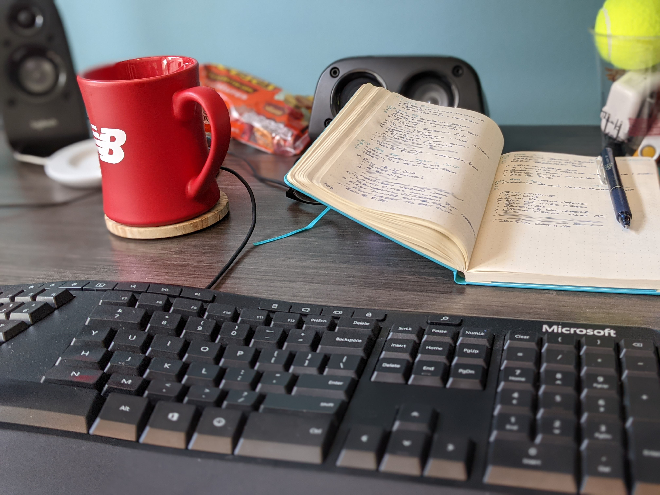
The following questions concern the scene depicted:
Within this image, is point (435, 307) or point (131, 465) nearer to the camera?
point (131, 465)

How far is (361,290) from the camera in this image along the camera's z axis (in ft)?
1.52

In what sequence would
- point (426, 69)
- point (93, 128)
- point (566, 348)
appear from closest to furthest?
point (566, 348) < point (93, 128) < point (426, 69)

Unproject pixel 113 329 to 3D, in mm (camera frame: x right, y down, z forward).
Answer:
(-154, 58, 397)

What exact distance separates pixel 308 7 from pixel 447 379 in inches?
29.6

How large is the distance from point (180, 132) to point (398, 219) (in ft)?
0.76

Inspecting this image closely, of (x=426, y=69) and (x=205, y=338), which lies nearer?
(x=205, y=338)

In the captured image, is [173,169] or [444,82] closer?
[173,169]

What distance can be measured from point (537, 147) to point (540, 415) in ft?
1.67

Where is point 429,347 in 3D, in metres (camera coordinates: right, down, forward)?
(0.06, 0.06, 0.35)

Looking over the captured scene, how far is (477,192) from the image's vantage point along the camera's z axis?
1.72ft

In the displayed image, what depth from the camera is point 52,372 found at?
14.4 inches

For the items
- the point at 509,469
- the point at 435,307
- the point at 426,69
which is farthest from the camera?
the point at 426,69

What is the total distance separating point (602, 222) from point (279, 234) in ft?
1.01

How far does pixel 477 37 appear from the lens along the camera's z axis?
86 cm

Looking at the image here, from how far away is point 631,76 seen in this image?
619mm

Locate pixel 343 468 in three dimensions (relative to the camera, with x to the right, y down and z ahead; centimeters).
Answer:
(1, 11, 29)

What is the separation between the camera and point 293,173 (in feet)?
1.62

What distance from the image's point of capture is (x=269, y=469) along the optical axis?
0.30m

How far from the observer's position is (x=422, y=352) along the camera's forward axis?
1.15ft

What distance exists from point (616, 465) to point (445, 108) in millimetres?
450

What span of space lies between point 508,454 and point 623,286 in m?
0.22

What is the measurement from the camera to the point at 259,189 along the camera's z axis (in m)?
0.67
